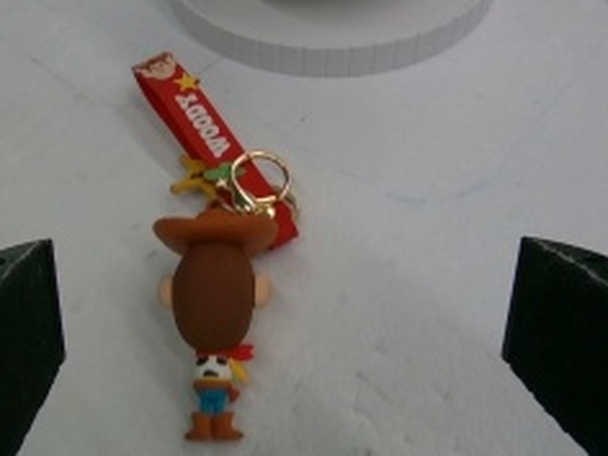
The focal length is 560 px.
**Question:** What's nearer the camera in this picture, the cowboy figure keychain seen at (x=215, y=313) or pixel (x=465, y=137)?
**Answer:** the cowboy figure keychain seen at (x=215, y=313)

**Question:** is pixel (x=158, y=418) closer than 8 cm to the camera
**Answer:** no

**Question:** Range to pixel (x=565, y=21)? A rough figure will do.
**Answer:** 28 cm

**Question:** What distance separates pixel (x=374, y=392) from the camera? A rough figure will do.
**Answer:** 17 cm

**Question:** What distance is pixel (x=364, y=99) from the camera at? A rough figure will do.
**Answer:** 25 cm

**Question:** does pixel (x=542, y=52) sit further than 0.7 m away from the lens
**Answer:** no

